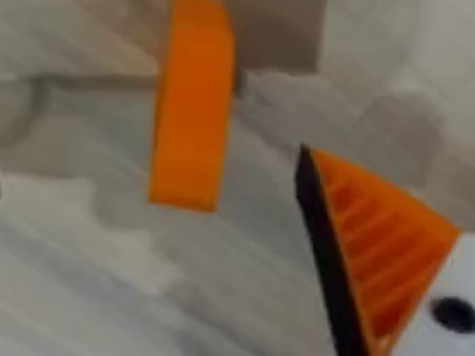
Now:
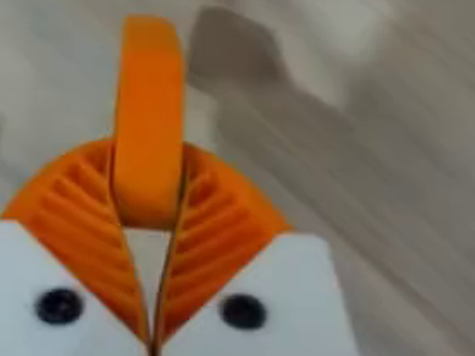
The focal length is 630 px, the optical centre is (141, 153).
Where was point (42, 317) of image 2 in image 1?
on the gripper
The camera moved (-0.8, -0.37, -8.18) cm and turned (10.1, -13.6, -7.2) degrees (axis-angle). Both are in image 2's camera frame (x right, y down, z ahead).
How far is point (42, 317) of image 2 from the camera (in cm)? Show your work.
Match in image 1: it moves with the camera, so can't triangulate
Depth by eye ≈ 13.6 cm
